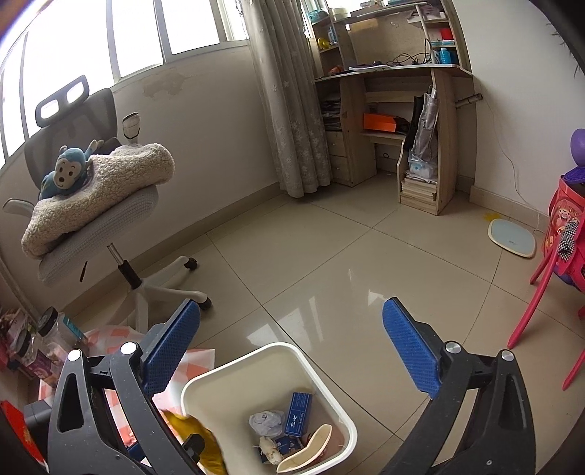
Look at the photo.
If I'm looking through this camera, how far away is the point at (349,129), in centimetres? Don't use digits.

one hundred twenty-one centimetres

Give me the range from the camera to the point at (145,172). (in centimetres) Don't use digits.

forty-eight centimetres

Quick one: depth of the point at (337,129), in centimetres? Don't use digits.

one hundred twenty-one centimetres

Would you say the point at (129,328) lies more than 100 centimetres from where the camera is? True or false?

false

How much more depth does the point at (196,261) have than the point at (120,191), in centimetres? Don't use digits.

fifty-nine centimetres

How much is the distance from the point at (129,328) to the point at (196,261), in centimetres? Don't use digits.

fifty-six centimetres

